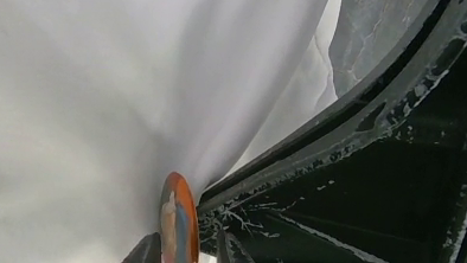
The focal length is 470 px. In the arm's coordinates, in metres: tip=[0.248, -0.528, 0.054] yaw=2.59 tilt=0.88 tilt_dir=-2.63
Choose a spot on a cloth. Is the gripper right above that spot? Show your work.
Cloth: at (21, 61)
Spot straight below the gripper: (143, 222)
Error right in the picture ≈ -0.043 m
Error up in the picture ≈ 0.058 m
Picture right, in the arm's axes = (cos(yaw), sin(yaw)) = (cos(2.59), sin(2.59)) = (-0.852, 0.524)
Picture up, in the arm's axes = (-sin(yaw), cos(yaw)) = (-0.524, -0.852)
Move = error right × picture right + error up × picture up = -0.043 × (-0.852, 0.524) + 0.058 × (-0.524, -0.852) = (0.006, -0.072) m
Target = tip + move = (0.248, -0.528) + (0.006, -0.072) = (0.254, -0.600) m
Length of the move = √(0.006² + (-0.072)²) = 0.072 m
Lined up (within 0.02 m)? 0.072 ≥ 0.02, so no
